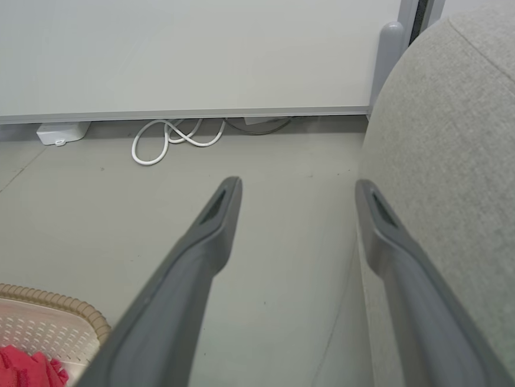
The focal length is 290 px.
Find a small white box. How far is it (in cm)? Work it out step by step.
Position in the image: (61, 132)
Opposite edges: (38, 135), (85, 133)
Size in pixels = sqrt((85 - 38)^2 + (135 - 133)^2) = 47 px
Physical size: about 9.9 cm
Depth = focal length * physical size / size in pixels = 290 * 9.9 / 47 = 61.1 cm
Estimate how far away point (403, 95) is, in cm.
20.9
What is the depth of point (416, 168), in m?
0.169
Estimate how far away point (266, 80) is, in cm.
55.2
